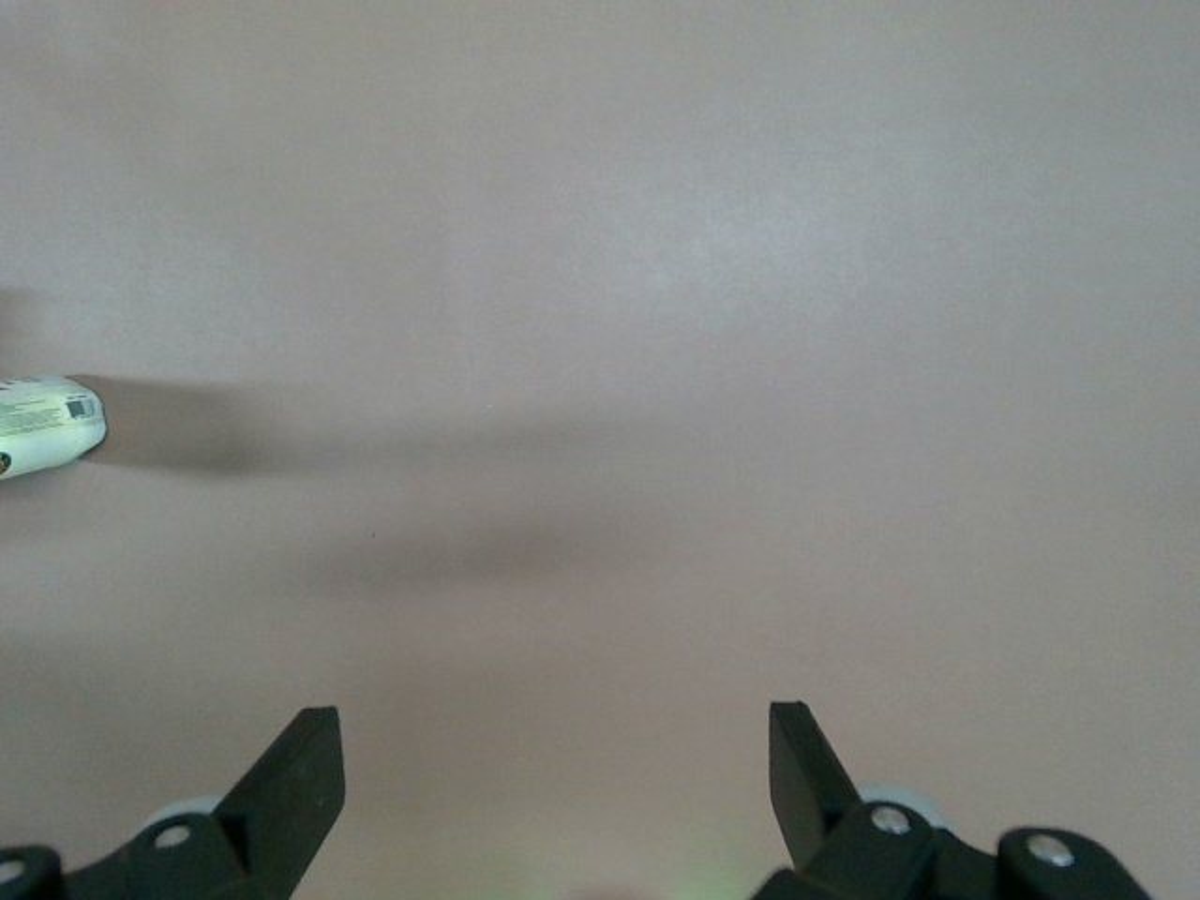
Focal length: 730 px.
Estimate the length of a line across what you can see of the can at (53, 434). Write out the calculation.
Real span ≈ 7.3 cm
Endpoints: (53, 377), (53, 467)
Apparent span = 467 − 377 = 90 px
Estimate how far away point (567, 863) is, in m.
0.683
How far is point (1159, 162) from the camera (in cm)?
55.8
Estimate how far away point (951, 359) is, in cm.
59.0
